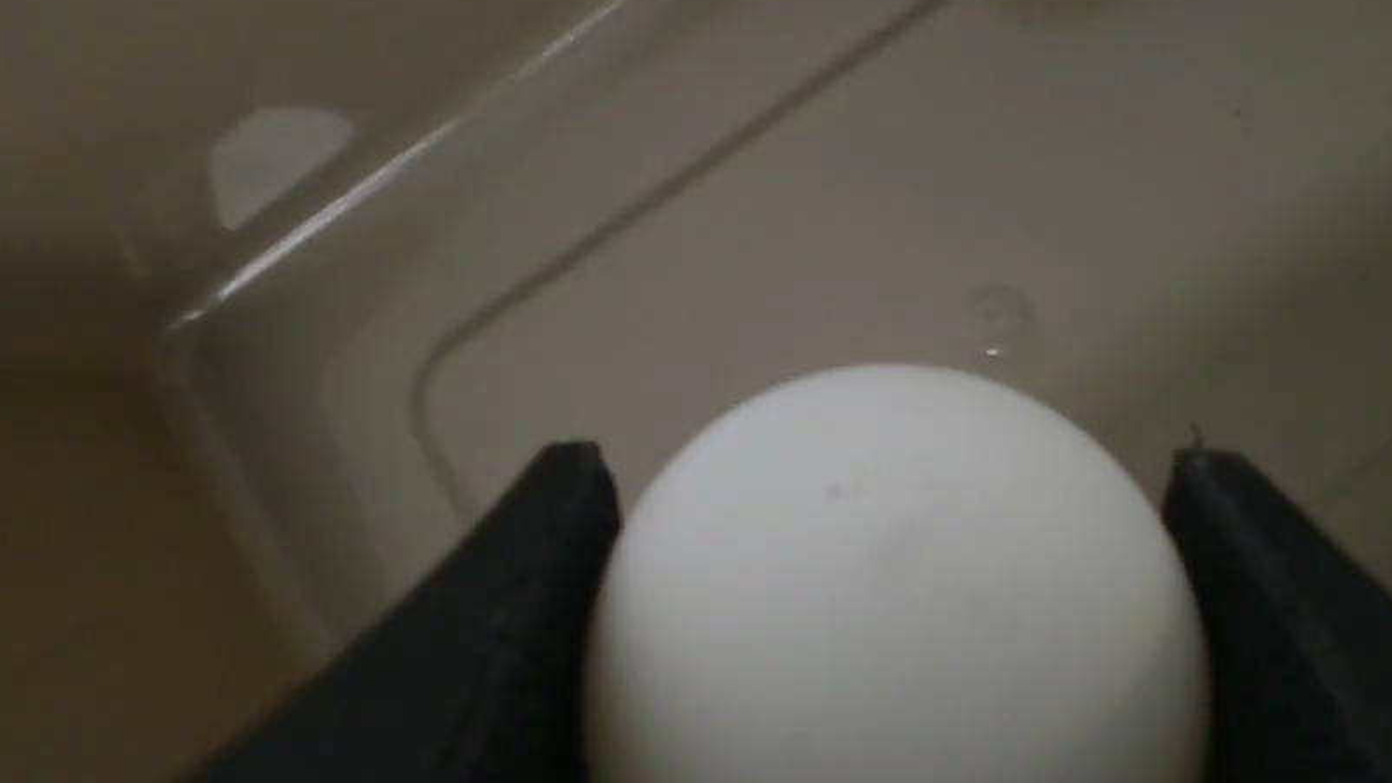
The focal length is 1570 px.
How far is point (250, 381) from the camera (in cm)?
26.1
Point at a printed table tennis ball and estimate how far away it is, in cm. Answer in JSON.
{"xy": [899, 611], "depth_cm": 9.0}
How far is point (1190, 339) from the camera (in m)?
0.24
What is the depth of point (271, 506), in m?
0.26
